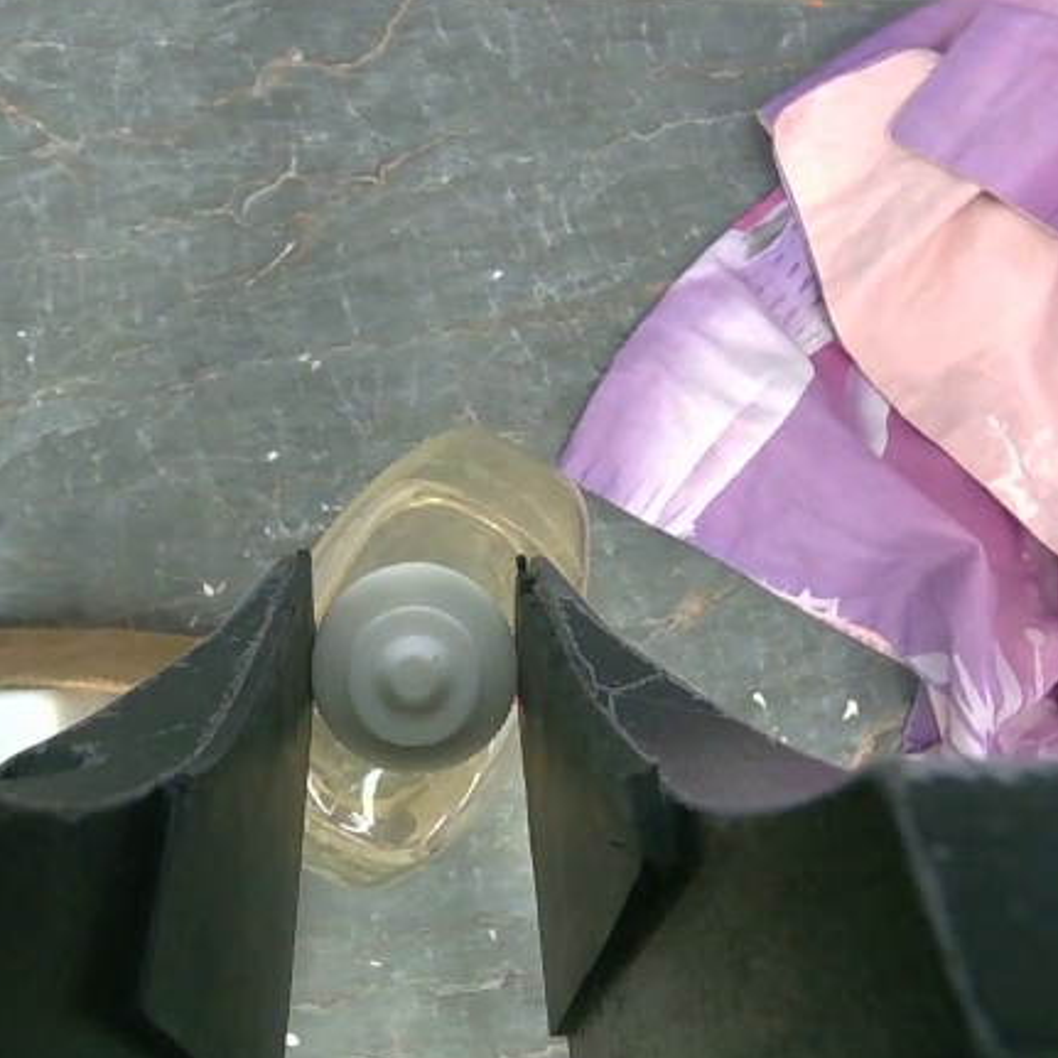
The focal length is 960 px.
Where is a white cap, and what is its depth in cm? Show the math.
Location: (416, 649)
Edges: (413, 563), (413, 767)
Size in pixels = 767 − 563 = 204 px
True size ≈ 2.8 cm
Distance from the camera = focal length × true size ÷ size in pixels = 960 × 2.8 ÷ 204 = 13.2 cm
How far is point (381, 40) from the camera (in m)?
0.519
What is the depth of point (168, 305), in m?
0.503
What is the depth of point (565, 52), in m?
0.520
